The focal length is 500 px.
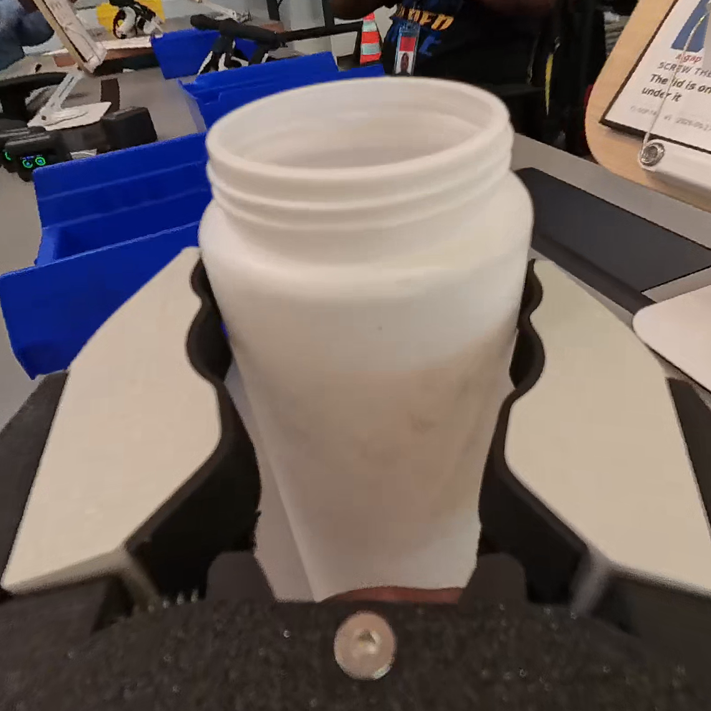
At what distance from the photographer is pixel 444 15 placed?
96.7cm

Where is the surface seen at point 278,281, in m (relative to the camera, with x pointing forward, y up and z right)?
(0.086, 0.014, -0.013)

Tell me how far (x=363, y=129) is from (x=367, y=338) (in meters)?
0.06

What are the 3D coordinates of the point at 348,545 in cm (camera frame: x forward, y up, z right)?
(14.3, -5.0, -0.1)

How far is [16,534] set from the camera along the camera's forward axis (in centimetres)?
6.7

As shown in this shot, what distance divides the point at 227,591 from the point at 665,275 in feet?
1.37

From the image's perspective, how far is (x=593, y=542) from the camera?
0.06 m

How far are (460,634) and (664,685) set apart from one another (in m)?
0.02

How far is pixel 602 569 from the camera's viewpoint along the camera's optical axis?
62mm

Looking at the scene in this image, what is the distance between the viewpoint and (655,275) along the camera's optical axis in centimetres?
37.9

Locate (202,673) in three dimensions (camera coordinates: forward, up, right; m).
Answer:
(0.051, -0.029, -0.014)

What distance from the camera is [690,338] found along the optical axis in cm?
31.6

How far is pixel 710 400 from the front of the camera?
28.4 cm

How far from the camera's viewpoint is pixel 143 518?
6.8cm

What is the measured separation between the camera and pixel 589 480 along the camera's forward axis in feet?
0.23
